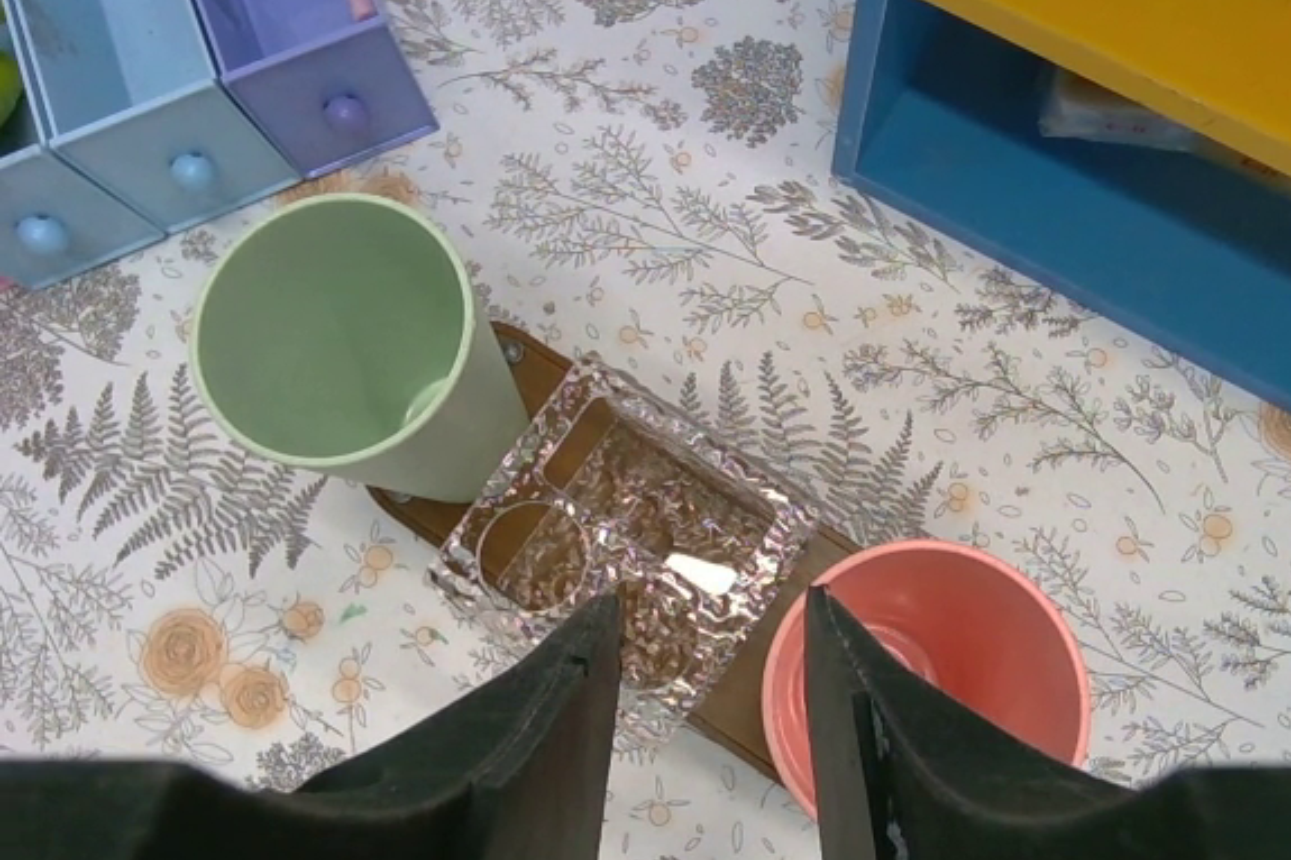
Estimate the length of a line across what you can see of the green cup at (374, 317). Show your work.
Actual span ≈ 8.6 cm
Opposite edges: (334, 474), (403, 206)
Apparent span = √((403 - 334)² + (474 - 206)²) = 277 px
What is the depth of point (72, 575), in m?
0.41
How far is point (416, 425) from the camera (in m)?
0.26
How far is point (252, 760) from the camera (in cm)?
39.1
